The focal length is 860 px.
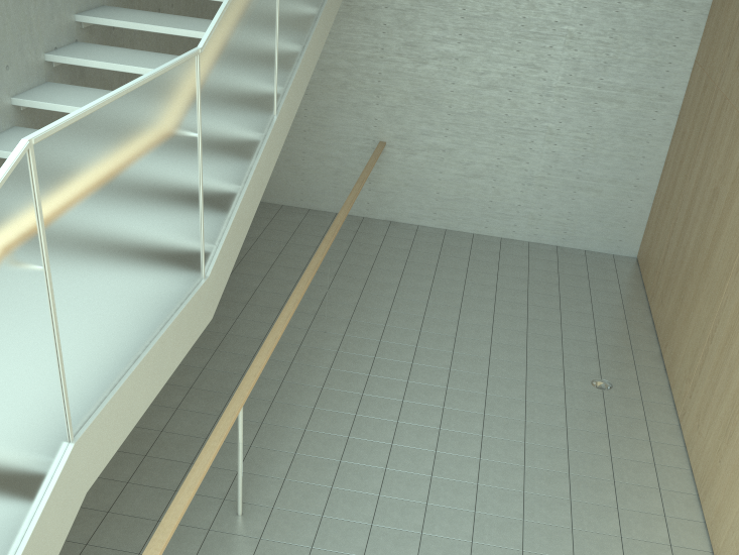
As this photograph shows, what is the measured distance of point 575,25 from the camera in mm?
9538

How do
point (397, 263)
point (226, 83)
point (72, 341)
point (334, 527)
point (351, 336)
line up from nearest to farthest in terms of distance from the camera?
point (72, 341), point (226, 83), point (334, 527), point (351, 336), point (397, 263)

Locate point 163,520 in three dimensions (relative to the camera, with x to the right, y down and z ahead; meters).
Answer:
(-0.95, 1.09, 3.81)

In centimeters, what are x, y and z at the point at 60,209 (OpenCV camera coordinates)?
(-96, -20, 282)

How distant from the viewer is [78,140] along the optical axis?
9.57ft

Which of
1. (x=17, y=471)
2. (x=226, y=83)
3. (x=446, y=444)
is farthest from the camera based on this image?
(x=446, y=444)

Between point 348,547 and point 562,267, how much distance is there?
5463mm

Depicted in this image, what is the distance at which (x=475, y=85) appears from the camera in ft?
32.4

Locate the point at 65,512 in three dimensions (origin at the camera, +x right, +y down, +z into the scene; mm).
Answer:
(-1078, 804, 2923)

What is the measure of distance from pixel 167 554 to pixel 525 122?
666 centimetres

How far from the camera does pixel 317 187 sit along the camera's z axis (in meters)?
10.5

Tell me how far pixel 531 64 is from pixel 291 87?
4.58 meters

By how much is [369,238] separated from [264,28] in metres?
4.98

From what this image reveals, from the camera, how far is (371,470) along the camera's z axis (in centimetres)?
581

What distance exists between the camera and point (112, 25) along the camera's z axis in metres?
6.28

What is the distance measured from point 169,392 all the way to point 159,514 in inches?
59.1

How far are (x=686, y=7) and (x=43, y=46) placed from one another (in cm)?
624

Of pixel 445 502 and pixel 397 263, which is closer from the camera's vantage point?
pixel 445 502

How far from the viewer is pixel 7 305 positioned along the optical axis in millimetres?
2518

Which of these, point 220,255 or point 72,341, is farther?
point 220,255

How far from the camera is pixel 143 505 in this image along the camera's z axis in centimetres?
522

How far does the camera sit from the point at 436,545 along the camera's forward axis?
5.12 metres
